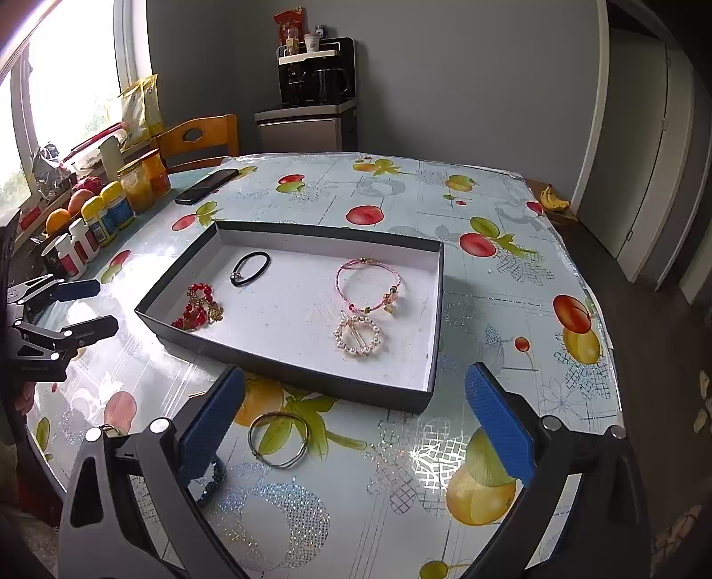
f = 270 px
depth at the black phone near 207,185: 52.3 centimetres
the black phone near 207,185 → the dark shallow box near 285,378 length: 52.2 centimetres
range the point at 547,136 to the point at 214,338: 160.9 centimetres
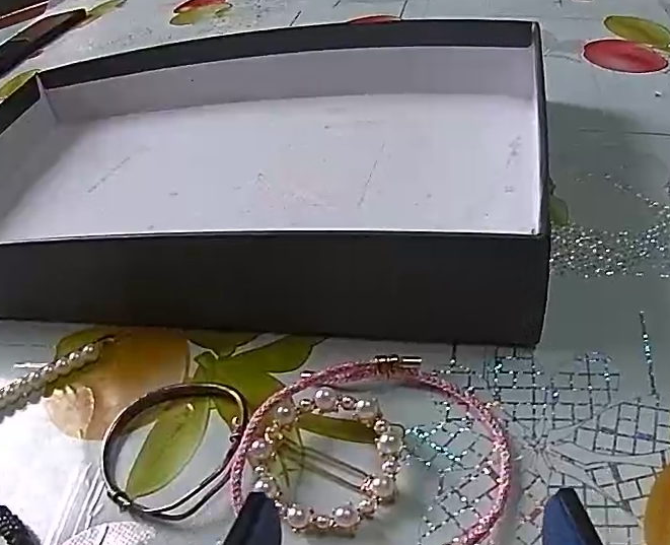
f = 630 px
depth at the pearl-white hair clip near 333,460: 16.0 centimetres
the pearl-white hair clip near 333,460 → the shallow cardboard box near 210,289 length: 6.6 centimetres
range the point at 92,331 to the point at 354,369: 10.4 centimetres
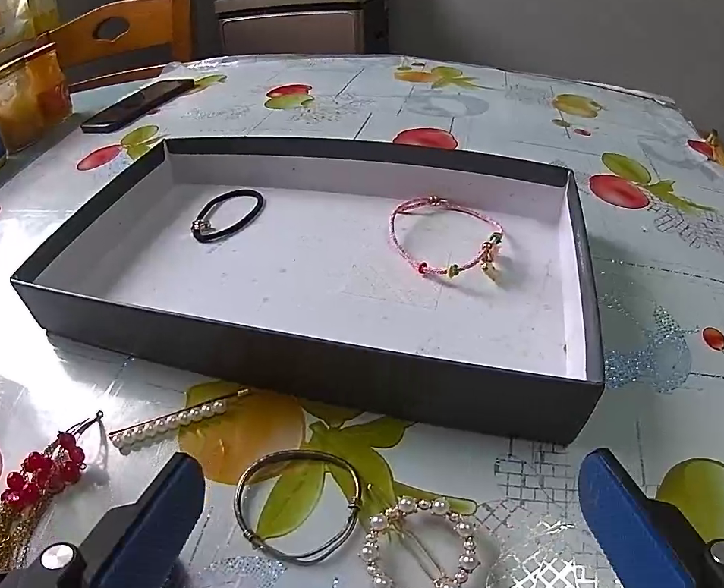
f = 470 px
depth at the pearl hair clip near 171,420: 18.5 centimetres
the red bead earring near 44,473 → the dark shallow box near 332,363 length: 14.0 centimetres
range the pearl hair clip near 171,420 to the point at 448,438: 11.8 centimetres
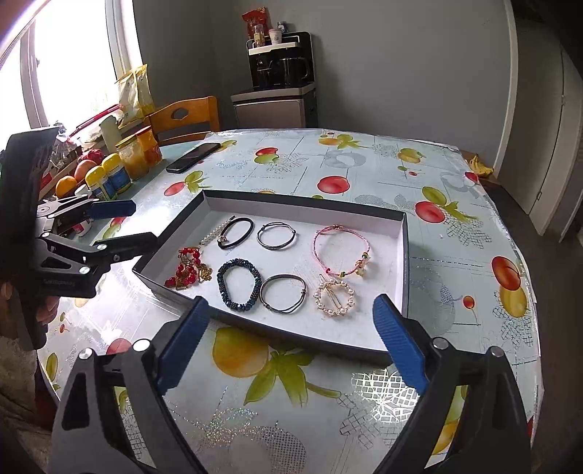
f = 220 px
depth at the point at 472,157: 93.8 centimetres
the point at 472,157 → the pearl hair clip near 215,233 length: 143.6 centimetres
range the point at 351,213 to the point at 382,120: 123.5 centimetres
